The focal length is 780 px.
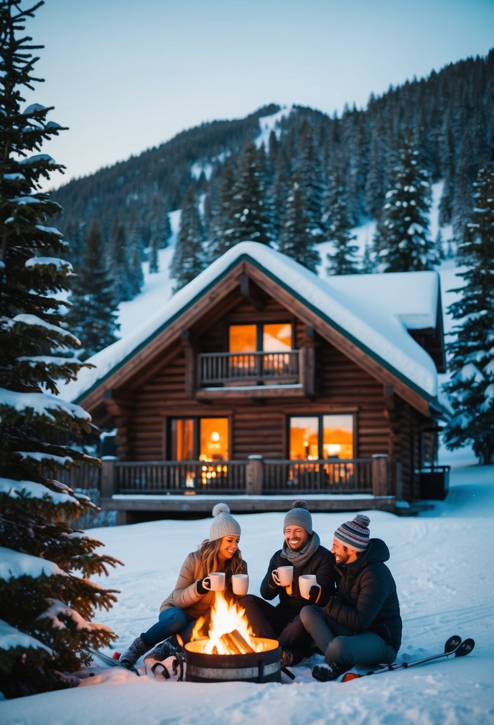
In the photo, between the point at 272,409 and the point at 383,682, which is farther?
the point at 272,409

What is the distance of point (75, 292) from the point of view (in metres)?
46.1

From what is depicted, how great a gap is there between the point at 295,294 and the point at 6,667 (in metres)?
14.0

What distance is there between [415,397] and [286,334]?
441 cm

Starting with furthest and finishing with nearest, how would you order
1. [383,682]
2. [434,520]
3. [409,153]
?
1. [409,153]
2. [434,520]
3. [383,682]

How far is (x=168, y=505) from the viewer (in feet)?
60.2

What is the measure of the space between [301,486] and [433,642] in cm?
1100

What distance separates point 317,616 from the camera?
6207mm

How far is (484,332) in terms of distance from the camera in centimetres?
3125

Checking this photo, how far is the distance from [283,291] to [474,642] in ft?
41.1

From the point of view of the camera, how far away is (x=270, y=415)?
20.1m

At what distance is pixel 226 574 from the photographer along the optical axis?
661cm

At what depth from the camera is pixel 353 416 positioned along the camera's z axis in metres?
19.4

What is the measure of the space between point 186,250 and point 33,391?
55.5m

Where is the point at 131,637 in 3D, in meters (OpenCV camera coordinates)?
(-1.14, 2.70, 7.68)

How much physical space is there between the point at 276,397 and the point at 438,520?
5835mm

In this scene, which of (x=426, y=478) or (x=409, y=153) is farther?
(x=409, y=153)

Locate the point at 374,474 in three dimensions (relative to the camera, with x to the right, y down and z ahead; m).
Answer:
(2.81, 2.46, 17.23)

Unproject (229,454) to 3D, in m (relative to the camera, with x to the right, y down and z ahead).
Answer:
(-0.44, 2.36, 20.06)

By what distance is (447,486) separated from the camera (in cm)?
2428

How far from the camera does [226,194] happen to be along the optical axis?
55188 mm

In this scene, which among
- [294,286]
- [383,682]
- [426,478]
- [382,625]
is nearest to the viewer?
[383,682]
